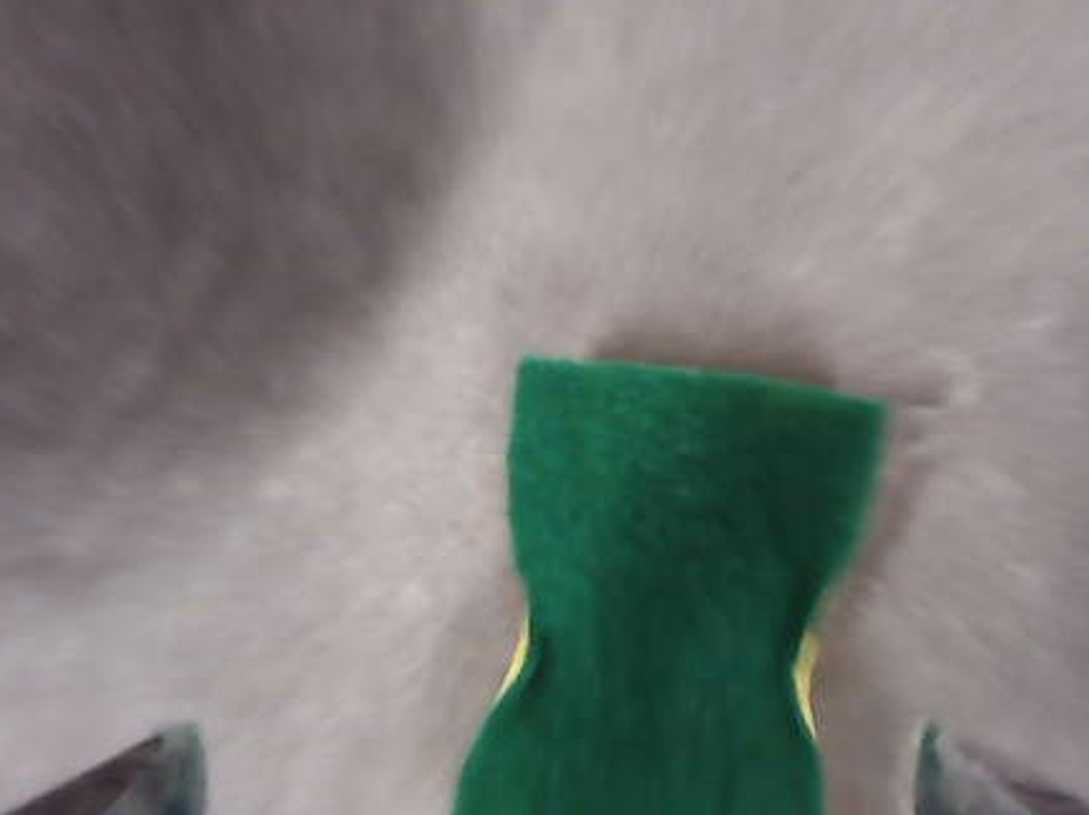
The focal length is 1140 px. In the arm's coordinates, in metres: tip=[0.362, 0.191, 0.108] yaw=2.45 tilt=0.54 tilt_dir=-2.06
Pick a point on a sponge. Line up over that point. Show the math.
Sponge: pixel (640, 801)
Where the gripper would land: (604, 741)
Error right in the picture ~ 0.007 m
Error up in the picture ~ -0.010 m
Picture right, in the arm's axes = (cos(yaw), sin(yaw)) = (cos(2.45), sin(2.45)) = (-0.770, 0.638)
Picture up, in the arm's axes = (-sin(yaw), cos(yaw)) = (-0.638, -0.770)
Move = error right * picture right + error up * picture up = 0.007 * (-0.770, 0.638) + (-0.010) * (-0.638, -0.770) = (0.001, 0.012) m
New position = tip + move = (0.362, 0.191) + (0.001, 0.012) = (0.363, 0.203) m
Length of the move = sqrt(0.001**2 + 0.012**2) = 0.012 m
Lined up to begin with (within 0.02 m)? 0.012 < 0.02, so yes
